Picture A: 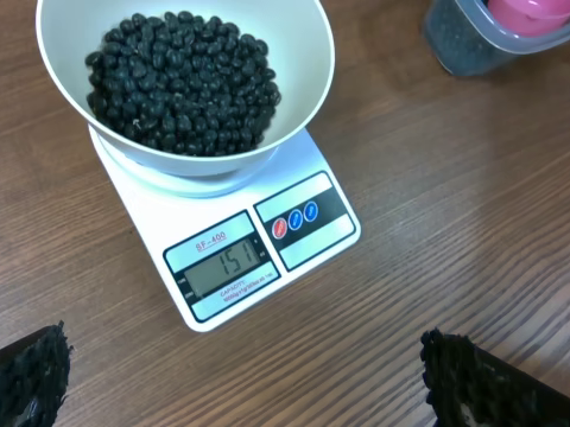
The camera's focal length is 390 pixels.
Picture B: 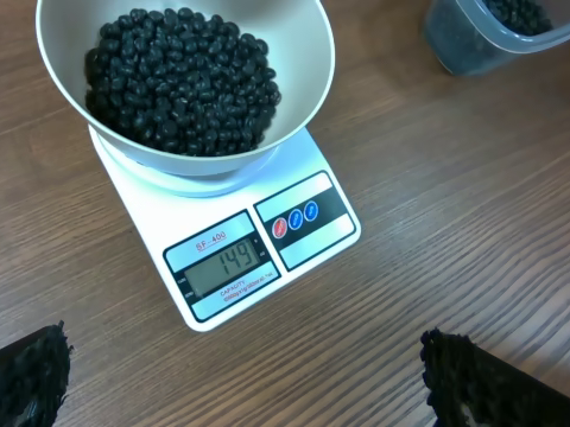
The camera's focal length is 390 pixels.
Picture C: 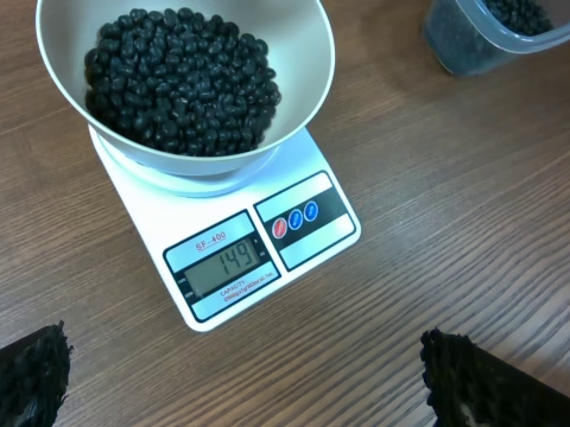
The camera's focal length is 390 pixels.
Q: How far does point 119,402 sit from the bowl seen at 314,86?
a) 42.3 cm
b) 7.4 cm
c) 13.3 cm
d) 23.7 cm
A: d)
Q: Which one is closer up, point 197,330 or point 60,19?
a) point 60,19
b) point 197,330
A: a)
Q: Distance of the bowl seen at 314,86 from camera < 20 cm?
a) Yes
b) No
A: b)
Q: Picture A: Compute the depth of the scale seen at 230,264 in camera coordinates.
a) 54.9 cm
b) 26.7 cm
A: b)
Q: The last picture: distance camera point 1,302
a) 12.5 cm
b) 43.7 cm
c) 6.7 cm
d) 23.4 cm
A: d)
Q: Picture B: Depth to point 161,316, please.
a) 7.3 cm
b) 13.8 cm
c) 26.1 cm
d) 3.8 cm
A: c)
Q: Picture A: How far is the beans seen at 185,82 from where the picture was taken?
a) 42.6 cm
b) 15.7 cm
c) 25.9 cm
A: c)
